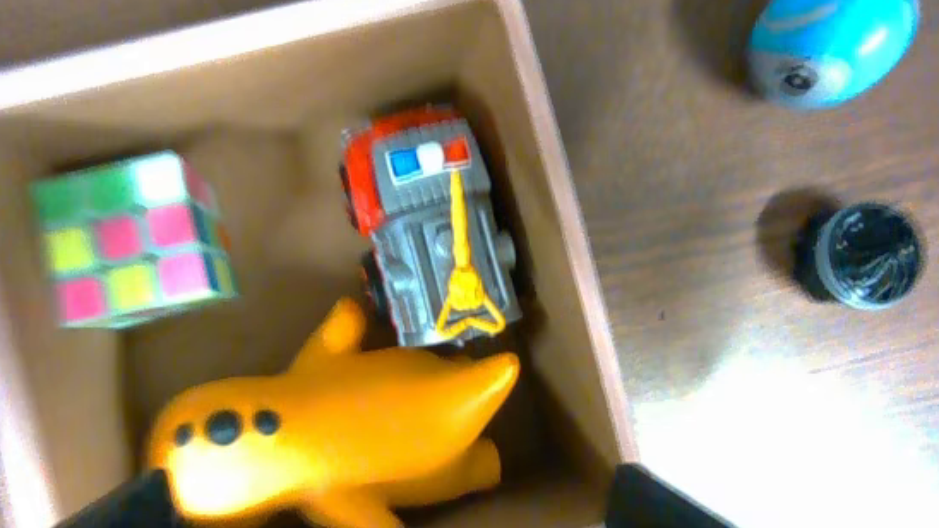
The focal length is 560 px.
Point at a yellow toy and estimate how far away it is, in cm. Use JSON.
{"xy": [340, 441], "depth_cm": 20.4}
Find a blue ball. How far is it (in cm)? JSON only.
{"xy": [831, 38], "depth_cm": 23.9}
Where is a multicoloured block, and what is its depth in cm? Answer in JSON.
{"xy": [134, 240], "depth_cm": 20.9}
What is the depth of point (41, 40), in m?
0.269
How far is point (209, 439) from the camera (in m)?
0.196
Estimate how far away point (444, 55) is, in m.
0.222
